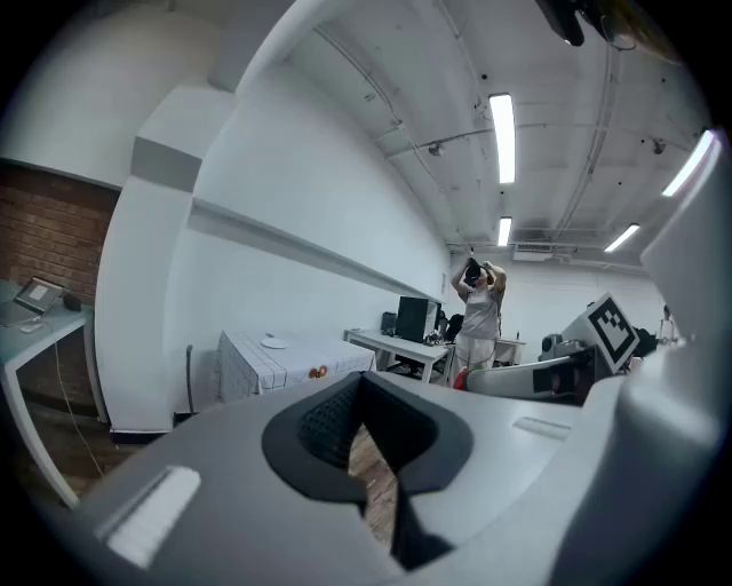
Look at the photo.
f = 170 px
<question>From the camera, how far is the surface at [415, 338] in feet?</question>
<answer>The surface at [415, 338] sits about 5.7 feet away.</answer>
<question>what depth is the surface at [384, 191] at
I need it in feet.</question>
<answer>That's 6.5 feet.</answer>
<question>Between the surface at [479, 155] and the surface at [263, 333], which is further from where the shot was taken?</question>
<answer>The surface at [479, 155] is deeper.</answer>
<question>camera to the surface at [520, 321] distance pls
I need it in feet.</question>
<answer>Roughly 11.3 feet from the viewpoint.</answer>
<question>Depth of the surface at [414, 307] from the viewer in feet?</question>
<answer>Close to 6.0 feet.</answer>
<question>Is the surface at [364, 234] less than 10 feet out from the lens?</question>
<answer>yes</answer>
